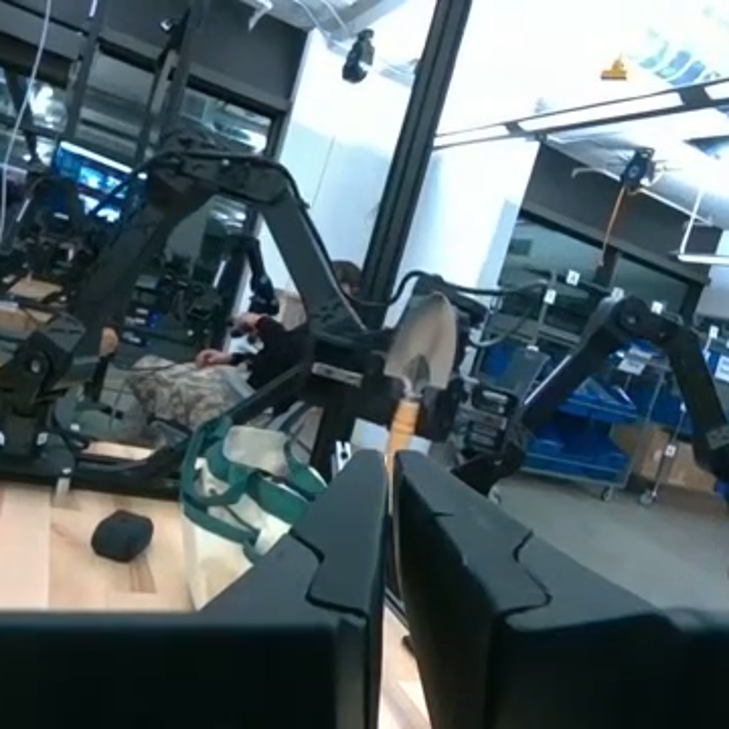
With respect to the gripper tips, the lateral displacement of the bag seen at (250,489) is 2.7 inches left.
Judging by the wrist camera, the tool tip reaches alignment with the bag by moving down.
To be level with the bag, the gripper must still advance 12.2 inches.
